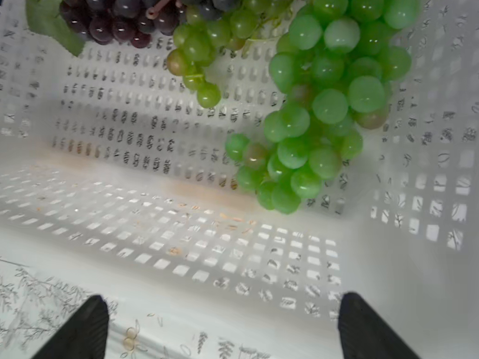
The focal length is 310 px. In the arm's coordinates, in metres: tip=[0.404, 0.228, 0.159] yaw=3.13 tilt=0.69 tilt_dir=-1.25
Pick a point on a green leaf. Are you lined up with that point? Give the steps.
Green leaf: pixel (46, 22)
Spot straight below the gripper: (247, 275)
Gap right in the picture ≈ -0.178 m
Gap up in the picture ≈ 0.165 m
Picture right, in the arm's axes = (cos(yaw), sin(yaw)) = (cos(3.13), sin(3.13)) = (-1.000, 0.012)
Picture up, in the arm's axes = (-sin(yaw), cos(yaw)) = (-0.012, -1.000)
Move = gap right × picture right + gap up × picture up = -0.178 × (-1.000, 0.012) + 0.165 × (-0.012, -1.000) = (0.176, -0.167) m
Target = tip + move = (0.404, 0.228) + (0.176, -0.167) = (0.580, 0.061) m
Length of the move = √(0.176² + (-0.167)²) = 0.243 m
Lined up (within 0.02 m)? 0.243 ≥ 0.02, so no
